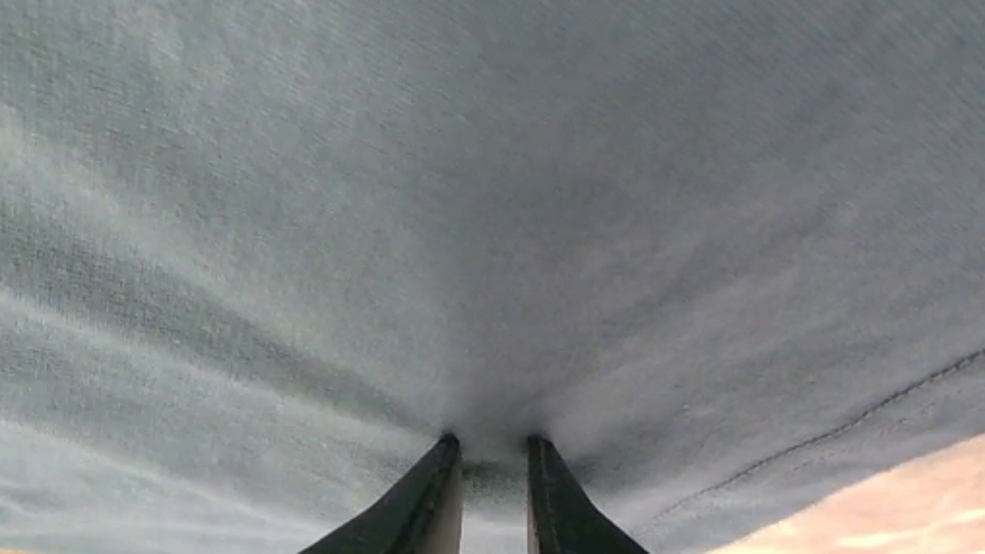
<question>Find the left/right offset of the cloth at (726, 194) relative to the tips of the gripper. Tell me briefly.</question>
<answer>Probably 0.029 m right.</answer>
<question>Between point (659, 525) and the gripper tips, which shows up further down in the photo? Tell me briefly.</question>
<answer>Point (659, 525) is further down in the photo.</answer>
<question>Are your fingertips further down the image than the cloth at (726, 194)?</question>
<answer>Yes.</answer>
